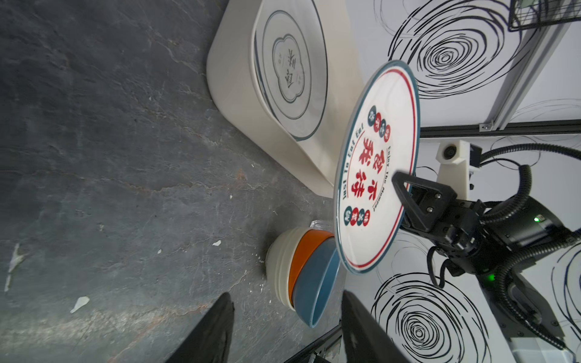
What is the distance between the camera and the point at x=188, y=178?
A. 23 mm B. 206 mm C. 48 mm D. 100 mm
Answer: B
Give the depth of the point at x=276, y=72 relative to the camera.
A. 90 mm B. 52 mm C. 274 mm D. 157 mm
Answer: C
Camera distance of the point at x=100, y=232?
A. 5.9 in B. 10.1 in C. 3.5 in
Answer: A
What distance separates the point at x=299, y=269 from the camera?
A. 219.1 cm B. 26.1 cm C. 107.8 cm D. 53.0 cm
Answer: B
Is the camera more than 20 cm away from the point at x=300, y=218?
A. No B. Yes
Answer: B
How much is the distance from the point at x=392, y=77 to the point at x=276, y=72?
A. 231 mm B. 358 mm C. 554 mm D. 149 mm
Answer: D
